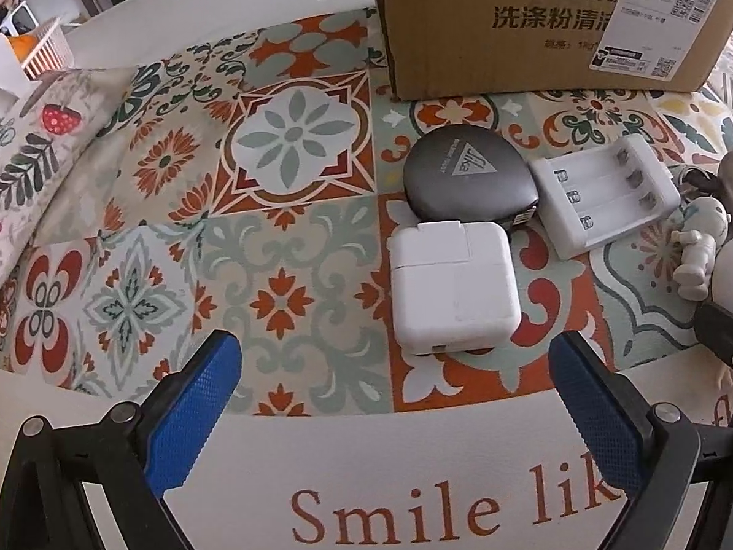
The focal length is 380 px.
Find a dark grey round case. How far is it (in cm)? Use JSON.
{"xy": [470, 177], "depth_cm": 15.3}
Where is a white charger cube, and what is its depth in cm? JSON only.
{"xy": [453, 287], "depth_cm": 12.9}
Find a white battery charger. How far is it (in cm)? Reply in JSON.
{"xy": [605, 194], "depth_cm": 16.5}
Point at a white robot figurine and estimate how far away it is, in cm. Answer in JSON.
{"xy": [700, 249], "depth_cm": 13.0}
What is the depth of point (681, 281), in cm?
13.4
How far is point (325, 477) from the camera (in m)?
0.12
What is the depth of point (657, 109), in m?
0.20
